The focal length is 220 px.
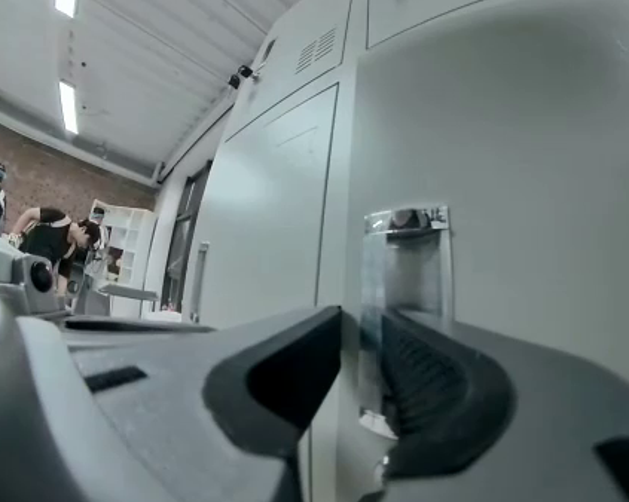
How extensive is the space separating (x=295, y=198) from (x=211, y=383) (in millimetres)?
149

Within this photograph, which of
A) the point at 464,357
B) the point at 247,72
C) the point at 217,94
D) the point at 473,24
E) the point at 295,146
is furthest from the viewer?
the point at 217,94

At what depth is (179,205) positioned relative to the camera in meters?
3.41

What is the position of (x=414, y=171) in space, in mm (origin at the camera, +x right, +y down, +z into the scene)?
(54, -43, 109)

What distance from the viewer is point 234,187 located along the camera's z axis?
27.8 centimetres

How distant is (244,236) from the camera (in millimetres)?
233

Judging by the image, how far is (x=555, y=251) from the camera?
58mm

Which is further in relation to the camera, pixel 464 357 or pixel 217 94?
pixel 217 94

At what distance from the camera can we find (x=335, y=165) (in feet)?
0.51

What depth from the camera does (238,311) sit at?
218 mm

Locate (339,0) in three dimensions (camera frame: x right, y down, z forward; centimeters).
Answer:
(1.6, -38.9, 21.8)

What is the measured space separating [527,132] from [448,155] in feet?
0.14

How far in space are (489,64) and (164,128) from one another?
3.64 meters

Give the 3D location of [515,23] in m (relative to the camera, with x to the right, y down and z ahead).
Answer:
(0.123, -0.142, 0.058)

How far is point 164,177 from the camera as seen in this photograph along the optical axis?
369.9cm

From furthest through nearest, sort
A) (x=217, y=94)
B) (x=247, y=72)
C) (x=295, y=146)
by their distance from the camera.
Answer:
1. (x=217, y=94)
2. (x=247, y=72)
3. (x=295, y=146)

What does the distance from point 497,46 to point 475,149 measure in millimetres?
80

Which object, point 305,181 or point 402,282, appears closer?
point 402,282

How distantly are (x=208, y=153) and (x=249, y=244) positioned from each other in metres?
3.05

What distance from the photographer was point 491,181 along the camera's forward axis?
8.5 cm

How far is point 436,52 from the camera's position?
0.334ft

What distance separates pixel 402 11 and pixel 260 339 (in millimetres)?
285

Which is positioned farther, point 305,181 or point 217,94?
point 217,94
